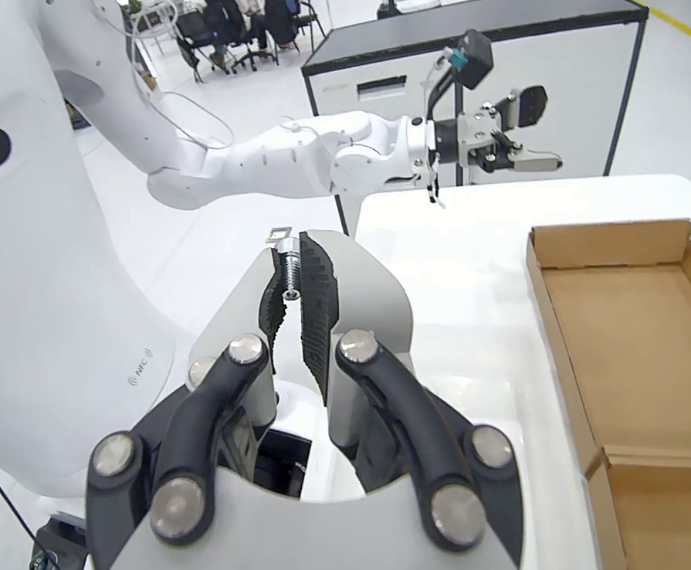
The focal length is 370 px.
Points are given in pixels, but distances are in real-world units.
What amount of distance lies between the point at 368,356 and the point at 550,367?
0.46 metres

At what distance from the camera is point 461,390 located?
471 mm

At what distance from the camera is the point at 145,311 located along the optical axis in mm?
391

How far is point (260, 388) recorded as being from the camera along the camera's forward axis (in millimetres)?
89

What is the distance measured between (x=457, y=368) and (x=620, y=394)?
0.18 m

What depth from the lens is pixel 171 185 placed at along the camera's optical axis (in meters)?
0.55

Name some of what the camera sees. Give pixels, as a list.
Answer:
- small threaded screw (289, 274)

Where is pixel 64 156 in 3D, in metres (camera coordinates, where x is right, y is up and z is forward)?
(-0.225, 0.101, 0.271)

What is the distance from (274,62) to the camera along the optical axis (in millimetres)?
4110

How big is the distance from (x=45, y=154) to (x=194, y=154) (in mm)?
302

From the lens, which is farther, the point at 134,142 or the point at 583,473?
the point at 134,142

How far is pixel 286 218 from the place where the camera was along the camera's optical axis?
198.7 centimetres

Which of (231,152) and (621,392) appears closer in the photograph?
(621,392)

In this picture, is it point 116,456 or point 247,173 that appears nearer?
point 116,456

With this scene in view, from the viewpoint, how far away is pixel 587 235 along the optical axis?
21.04 inches

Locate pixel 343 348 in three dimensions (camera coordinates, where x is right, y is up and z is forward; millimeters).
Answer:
(-1, -15, 89)

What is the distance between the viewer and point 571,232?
0.54 metres

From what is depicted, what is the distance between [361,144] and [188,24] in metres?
4.47
